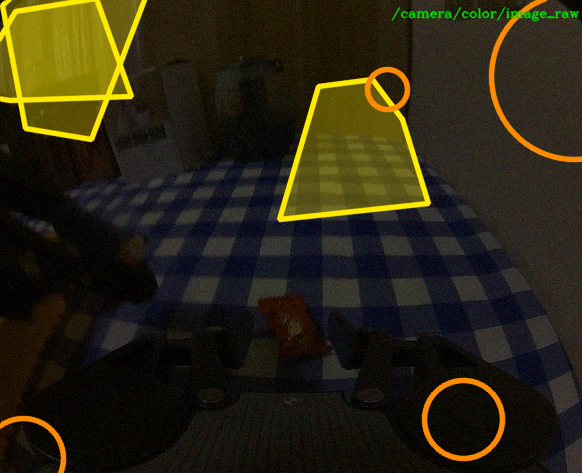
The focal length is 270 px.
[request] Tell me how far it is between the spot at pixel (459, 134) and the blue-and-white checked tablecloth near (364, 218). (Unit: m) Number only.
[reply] 0.197
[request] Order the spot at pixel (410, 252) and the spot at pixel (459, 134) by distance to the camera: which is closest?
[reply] spot at pixel (410, 252)
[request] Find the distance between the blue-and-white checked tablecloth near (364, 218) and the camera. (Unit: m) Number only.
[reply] 0.271
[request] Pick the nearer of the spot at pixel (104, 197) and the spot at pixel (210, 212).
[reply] spot at pixel (210, 212)
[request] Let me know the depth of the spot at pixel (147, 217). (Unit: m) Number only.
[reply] 0.307
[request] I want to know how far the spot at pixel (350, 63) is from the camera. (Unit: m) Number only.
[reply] 0.398
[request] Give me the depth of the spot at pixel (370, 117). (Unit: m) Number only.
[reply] 0.465
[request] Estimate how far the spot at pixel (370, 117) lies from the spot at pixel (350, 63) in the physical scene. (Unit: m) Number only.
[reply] 0.116
